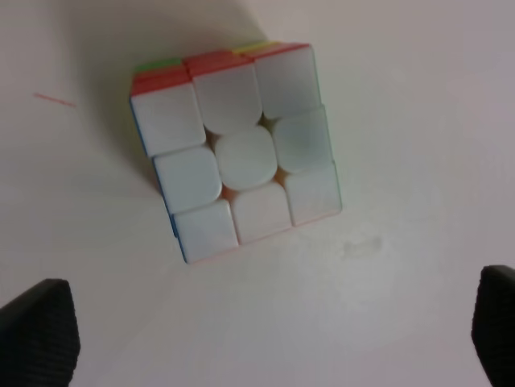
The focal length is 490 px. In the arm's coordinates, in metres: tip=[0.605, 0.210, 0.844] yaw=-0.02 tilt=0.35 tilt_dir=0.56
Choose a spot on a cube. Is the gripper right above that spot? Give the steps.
Cube: at (188, 176)
Where the gripper would land: (232, 253)
Offset right in the image: about -0.013 m
Offset up in the image: about 0.027 m
Image right, in the arm's axes = (cos(yaw), sin(yaw)) = (cos(-0.02), sin(-0.02)) = (1.000, -0.020)
Image up, in the arm's axes = (-sin(yaw), cos(yaw)) = (0.020, 1.000)
Move = offset right * image right + offset up * image up = -0.013 * (1.000, -0.020) + 0.027 * (0.020, 1.000) = (-0.012, 0.027) m
New position = tip + move = (0.605, 0.210) + (-0.012, 0.027) = (0.593, 0.237) m
Distance to move = sqrt((-0.012)^2 + 0.027^2) = 0.030 m
Lined up (within 0.02 m)? 0.030 >= 0.02, so no
